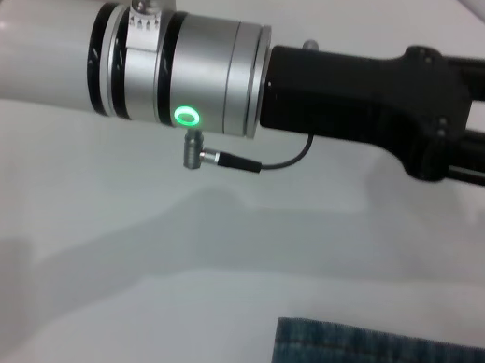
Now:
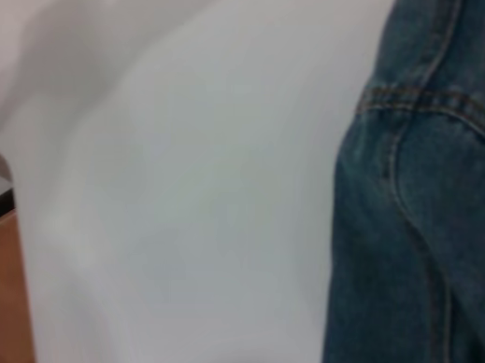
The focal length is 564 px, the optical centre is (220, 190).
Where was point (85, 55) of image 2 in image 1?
[17, 313]
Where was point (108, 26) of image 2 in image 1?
[44, 290]
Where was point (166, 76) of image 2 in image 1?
[86, 356]
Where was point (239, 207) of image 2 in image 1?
out of view
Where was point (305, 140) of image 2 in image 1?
out of view
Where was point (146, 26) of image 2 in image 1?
[78, 300]
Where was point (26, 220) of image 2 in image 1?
out of view
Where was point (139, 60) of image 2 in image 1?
[65, 332]
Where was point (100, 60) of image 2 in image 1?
[30, 322]
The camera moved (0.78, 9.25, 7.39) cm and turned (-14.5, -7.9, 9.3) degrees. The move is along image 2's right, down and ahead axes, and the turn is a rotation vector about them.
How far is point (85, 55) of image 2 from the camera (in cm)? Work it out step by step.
Match in image 1: (17, 313)
Lens distortion: small
Corrected for the turn = (17, 313) rotated by (14.5, 7.9, -9.3) degrees = (115, 190)
Disparity in y = 190 - 55 = 135 px
Pixels from centre = 190 - 190 = 0 px
Depth = (focal length * move down - pixels from centre * move ahead) / disparity = (564 * 9.25 - 0 * 7.39) / 135 = (5217 - 0) / 135 = 5217 / 135 = 38.6 cm
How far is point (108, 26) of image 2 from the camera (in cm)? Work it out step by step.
Match in image 1: (44, 290)
Lens distortion: small
Corrected for the turn = (44, 290) rotated by (14.5, 7.9, -9.3) degrees = (135, 165)
Disparity in y = 165 - 26 = 139 px
Pixels from centre = 165 - 190 = -25 px
Depth = (focal length * move down - pixels from centre * move ahead) / disparity = (564 * 9.25 - (-25) * 7.39) / 139 = (5217 - (-184.75)) / 139 = 5401.75 / 139 = 38.9 cm
